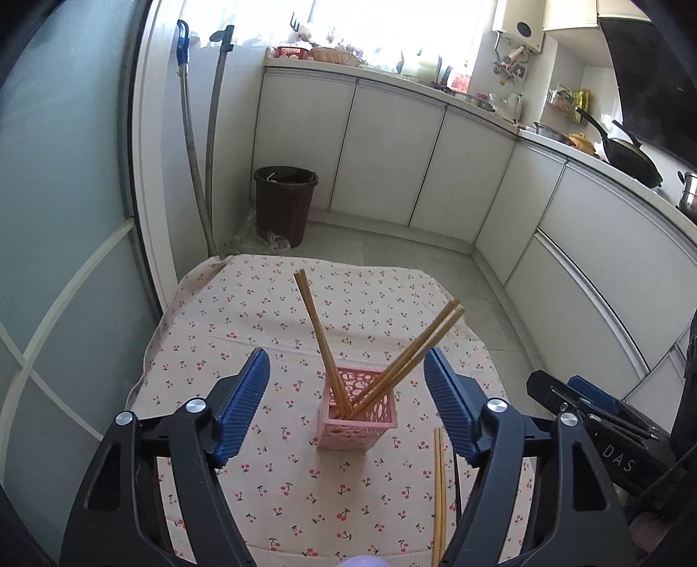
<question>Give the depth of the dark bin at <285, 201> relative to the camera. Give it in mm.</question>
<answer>about 935 millimetres</answer>
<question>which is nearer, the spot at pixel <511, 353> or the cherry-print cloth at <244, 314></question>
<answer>the cherry-print cloth at <244, 314></answer>
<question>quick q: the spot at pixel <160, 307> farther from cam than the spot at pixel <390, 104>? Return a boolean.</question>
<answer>false</answer>
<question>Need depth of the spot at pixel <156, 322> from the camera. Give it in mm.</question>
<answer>about 401 millimetres</answer>
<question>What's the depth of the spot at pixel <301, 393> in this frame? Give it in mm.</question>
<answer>about 357 millimetres</answer>
